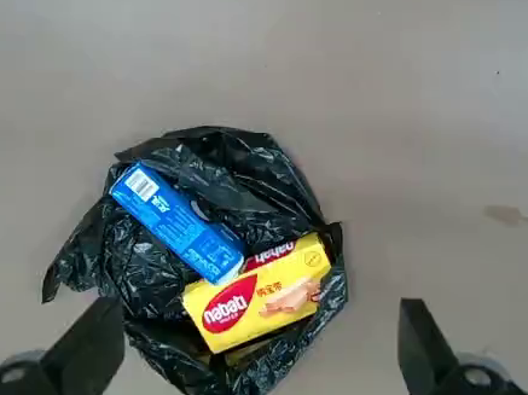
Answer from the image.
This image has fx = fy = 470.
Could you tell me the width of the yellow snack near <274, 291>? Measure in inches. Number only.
4.1
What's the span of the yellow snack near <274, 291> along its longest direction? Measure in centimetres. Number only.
19.6
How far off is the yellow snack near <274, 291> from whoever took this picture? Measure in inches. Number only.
24.4
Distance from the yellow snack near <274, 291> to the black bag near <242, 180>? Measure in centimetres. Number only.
15.5
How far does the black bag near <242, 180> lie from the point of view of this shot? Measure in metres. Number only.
0.597
